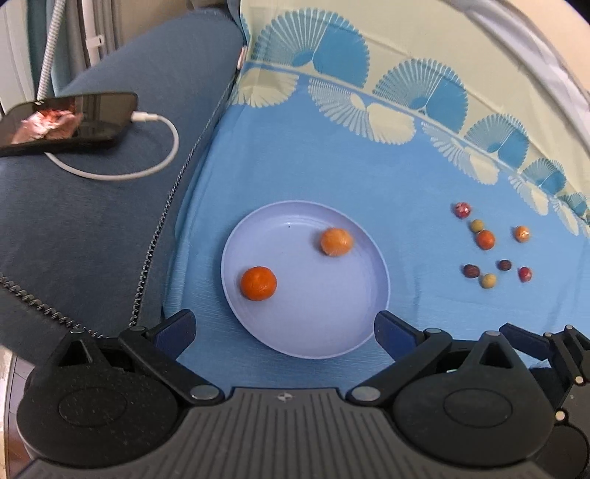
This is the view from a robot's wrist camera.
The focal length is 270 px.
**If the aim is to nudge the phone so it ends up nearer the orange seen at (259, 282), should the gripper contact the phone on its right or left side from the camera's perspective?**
left

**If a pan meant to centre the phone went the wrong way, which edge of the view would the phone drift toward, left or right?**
left

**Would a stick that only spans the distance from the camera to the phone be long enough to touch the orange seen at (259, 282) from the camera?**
no

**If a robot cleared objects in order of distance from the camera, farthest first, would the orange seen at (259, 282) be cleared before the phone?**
yes

